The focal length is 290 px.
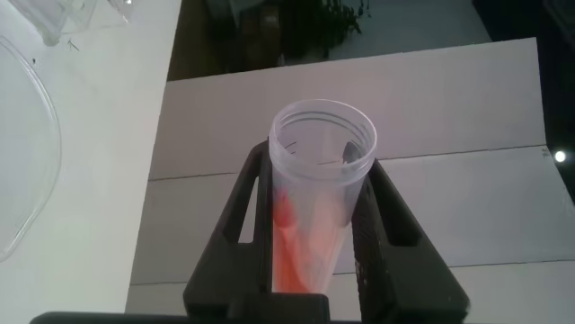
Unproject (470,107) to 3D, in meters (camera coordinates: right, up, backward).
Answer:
(0.695, 0.216, -1.085)

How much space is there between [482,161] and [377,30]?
260.4cm

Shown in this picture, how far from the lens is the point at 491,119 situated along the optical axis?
1078mm

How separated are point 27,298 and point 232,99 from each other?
1.04 metres

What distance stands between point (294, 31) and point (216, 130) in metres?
2.45

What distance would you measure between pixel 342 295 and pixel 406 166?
525 millimetres

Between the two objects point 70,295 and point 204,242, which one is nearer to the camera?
point 70,295

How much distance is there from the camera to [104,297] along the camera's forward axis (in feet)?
0.87

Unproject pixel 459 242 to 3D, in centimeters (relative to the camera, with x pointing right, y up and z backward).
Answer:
(58.5, -25.9, -97.0)

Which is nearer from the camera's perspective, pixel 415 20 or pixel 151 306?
pixel 151 306

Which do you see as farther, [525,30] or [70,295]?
[525,30]

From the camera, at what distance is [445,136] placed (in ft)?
3.58

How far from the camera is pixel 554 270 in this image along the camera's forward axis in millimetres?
900

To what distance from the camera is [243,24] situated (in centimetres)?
299.5

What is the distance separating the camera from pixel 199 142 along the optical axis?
3.810 ft

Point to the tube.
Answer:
(319, 207)

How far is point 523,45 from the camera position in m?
1.07

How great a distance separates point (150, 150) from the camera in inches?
14.51
